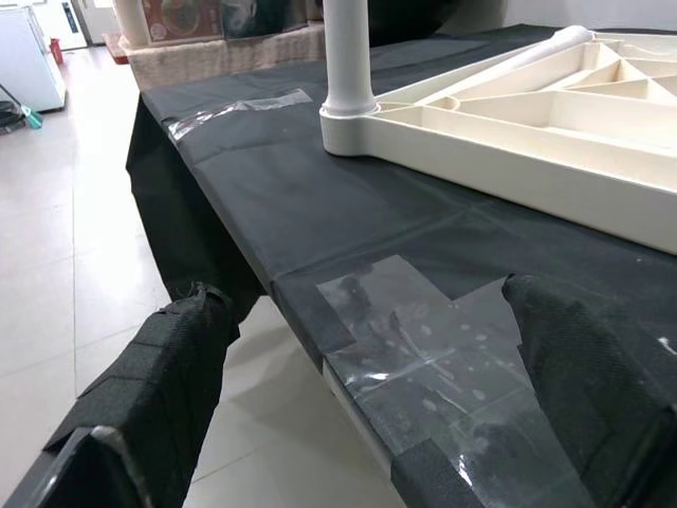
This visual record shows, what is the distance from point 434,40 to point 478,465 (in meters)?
0.799

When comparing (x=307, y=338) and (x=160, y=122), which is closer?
(x=307, y=338)

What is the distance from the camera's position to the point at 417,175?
0.350 m

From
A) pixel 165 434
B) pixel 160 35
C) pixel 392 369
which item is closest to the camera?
pixel 165 434

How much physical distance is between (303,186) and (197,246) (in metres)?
0.529

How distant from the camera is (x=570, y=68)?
565mm

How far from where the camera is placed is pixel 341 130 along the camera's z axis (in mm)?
383

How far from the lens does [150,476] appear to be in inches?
2.62

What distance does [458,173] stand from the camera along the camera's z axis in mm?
326

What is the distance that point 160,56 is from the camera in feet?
3.316

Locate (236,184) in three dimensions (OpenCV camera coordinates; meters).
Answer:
(-0.089, -0.055, 0.358)

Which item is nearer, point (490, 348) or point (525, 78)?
point (490, 348)

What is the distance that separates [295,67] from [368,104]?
37.9cm

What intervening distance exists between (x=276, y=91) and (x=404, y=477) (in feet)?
1.729

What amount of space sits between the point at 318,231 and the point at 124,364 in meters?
0.222

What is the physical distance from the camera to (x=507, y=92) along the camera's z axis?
1.568 feet

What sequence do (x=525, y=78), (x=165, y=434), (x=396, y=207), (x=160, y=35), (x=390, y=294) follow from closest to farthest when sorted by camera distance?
1. (x=165, y=434)
2. (x=390, y=294)
3. (x=396, y=207)
4. (x=525, y=78)
5. (x=160, y=35)

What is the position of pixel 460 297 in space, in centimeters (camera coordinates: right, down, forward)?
(6.1, 2.4, 22.6)

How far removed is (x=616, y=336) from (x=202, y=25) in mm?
1194

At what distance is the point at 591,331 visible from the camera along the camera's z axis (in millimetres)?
73

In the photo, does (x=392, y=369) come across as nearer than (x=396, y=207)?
Yes

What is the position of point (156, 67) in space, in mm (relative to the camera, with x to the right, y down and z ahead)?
(-445, -435, 1016)

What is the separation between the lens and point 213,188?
35.9cm
